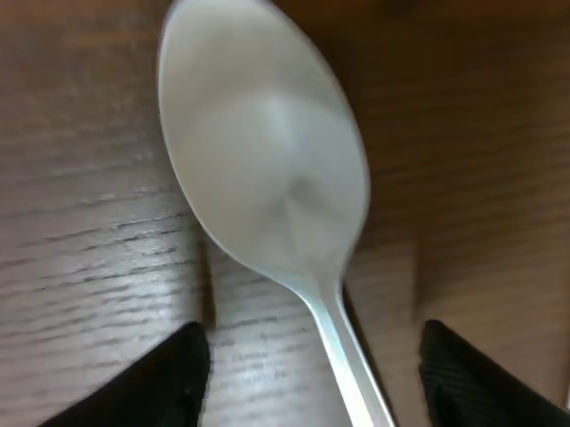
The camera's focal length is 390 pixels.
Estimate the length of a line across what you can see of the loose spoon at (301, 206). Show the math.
Physical span ~ 3.9 cm
Edge pixels: (214, 240), (368, 181)
Span in pixels = sqrt((368 - 214)**2 + (240 - 181)**2) = 165 px
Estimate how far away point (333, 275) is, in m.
0.098
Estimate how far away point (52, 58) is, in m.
0.079
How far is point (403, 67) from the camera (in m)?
0.085
